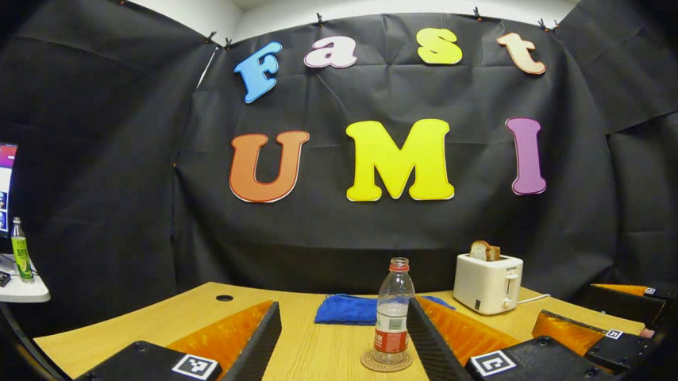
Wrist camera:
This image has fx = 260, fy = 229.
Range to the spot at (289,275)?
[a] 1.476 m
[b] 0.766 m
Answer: b
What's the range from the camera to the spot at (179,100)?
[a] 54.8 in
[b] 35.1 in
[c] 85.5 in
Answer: b
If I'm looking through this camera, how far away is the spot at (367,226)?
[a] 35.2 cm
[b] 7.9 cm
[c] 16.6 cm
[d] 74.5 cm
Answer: d
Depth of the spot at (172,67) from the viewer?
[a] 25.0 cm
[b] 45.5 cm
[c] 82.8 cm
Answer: c
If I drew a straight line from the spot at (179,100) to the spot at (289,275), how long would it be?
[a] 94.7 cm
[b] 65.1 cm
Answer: a
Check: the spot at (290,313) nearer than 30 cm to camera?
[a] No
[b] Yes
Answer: a
